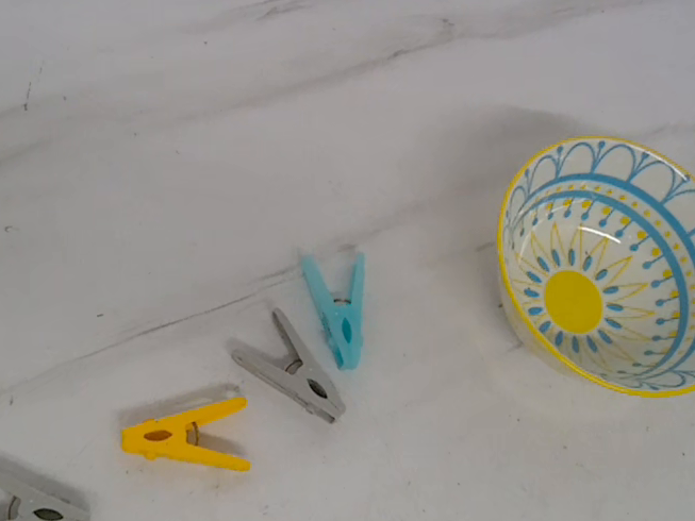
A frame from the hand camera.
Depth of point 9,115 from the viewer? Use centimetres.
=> 35.0
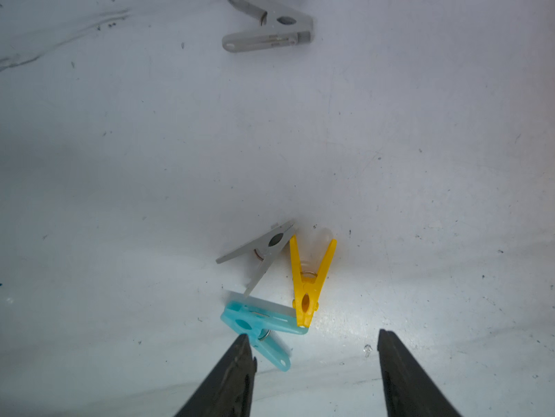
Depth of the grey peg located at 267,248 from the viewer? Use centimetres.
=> 15.2
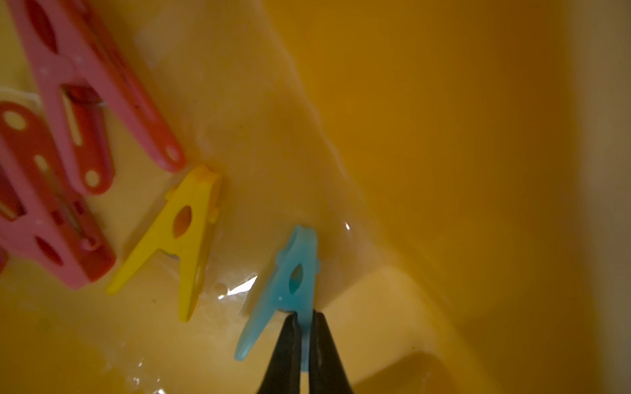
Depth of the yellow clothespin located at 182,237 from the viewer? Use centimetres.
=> 7.8
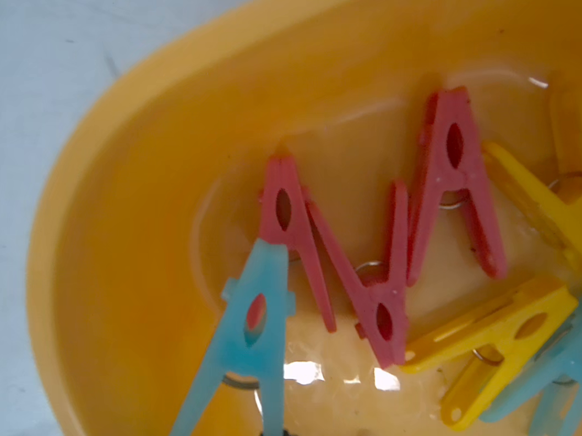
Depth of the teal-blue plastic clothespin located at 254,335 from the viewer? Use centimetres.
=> 9.4
